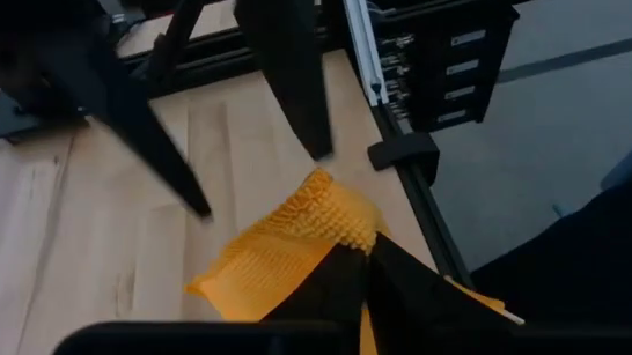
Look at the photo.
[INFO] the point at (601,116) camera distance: 1.31 m
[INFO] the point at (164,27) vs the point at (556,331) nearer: the point at (556,331)
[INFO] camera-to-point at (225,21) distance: 0.53 m
